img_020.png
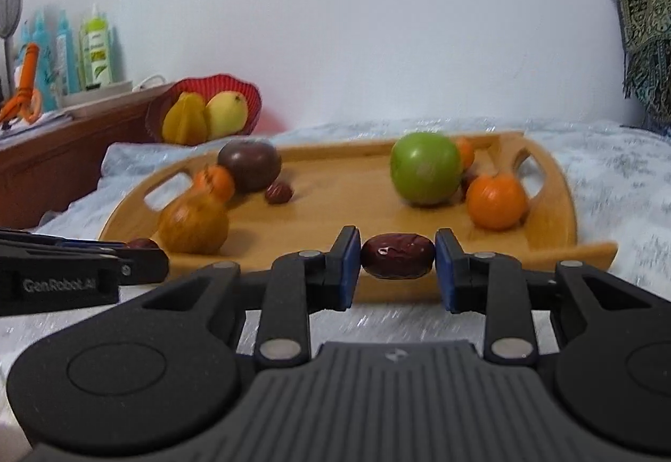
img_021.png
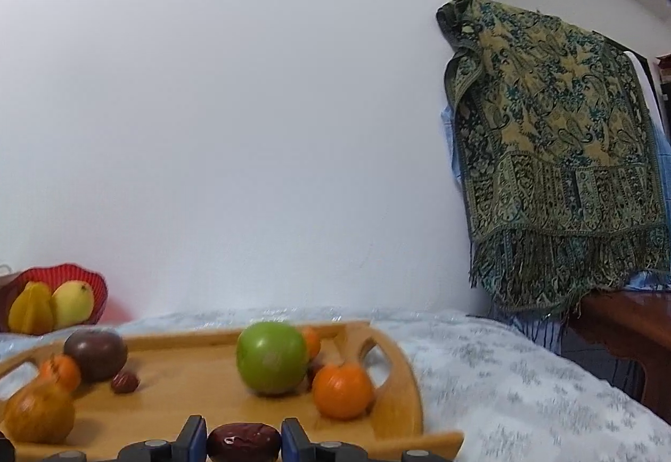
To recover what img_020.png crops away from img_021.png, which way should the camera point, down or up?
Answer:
up
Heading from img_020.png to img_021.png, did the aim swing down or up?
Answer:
up
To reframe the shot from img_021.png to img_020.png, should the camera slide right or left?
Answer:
left
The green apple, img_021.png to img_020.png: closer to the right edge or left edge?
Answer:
right edge
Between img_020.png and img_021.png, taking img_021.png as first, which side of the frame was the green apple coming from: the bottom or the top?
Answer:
the bottom
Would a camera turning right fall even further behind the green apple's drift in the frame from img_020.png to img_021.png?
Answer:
yes
